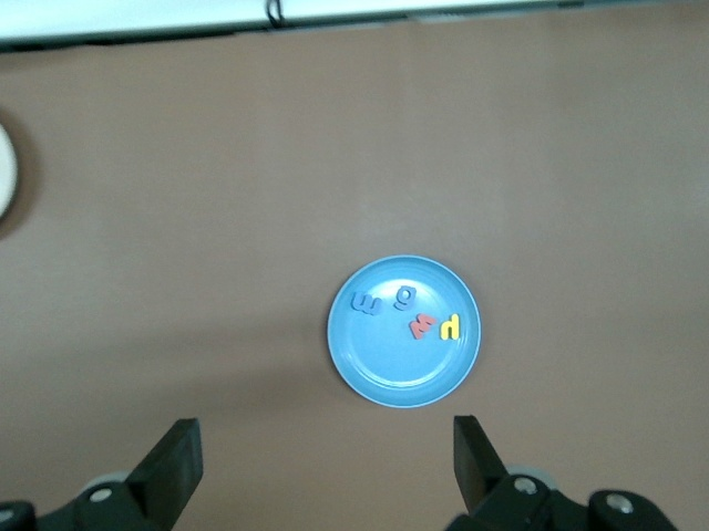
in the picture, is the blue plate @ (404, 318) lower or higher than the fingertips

In the picture, the blue plate @ (404, 318) appears higher than the fingertips.

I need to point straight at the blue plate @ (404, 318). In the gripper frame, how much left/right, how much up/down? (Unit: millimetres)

It's 79 millimetres to the right and 56 millimetres down in the gripper's frame.

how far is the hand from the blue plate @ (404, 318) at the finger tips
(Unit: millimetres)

It measures 417 millimetres.

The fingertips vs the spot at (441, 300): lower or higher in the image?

The fingertips are lower in the image.

